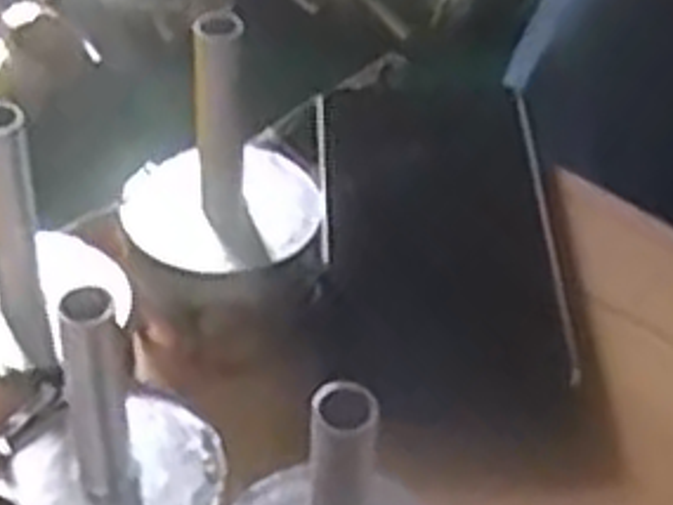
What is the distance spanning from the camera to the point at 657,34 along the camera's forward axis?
0.536 meters

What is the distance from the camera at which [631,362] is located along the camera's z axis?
0.460 m

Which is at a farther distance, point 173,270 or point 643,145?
point 643,145

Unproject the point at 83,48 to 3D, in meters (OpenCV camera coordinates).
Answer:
(-0.194, -0.157, 1.099)

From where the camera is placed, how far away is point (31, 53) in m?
1.101

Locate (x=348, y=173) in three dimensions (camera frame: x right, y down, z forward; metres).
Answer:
(0.004, -0.028, 0.507)

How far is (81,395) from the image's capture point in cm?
33.8

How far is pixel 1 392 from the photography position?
0.390 metres

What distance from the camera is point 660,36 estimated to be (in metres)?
0.536

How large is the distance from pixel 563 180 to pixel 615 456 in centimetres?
13.1

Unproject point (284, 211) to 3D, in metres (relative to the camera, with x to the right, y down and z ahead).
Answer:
(-0.016, -0.013, 0.441)

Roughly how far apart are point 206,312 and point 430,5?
766 mm

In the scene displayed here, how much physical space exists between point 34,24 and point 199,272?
723 millimetres

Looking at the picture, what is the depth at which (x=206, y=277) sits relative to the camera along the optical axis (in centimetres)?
43.2

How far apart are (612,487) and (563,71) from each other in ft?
0.626

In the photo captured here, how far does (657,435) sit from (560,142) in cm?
15.4

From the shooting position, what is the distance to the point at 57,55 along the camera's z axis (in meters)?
1.103

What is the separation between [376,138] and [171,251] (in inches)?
4.67

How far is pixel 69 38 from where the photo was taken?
3.661 feet

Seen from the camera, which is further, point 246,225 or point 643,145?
point 643,145
